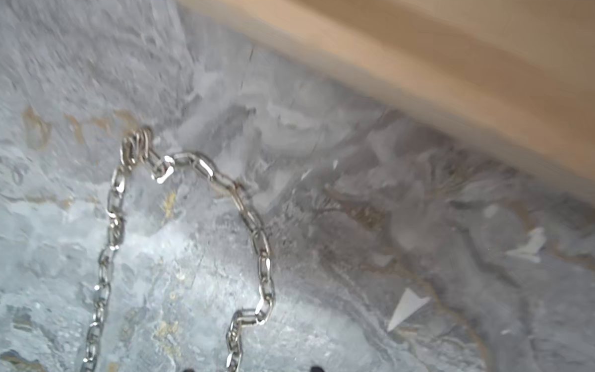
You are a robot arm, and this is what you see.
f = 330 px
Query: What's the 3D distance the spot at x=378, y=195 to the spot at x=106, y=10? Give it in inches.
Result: 5.1 inches
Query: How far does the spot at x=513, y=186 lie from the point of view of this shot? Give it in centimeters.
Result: 13.6 centimeters
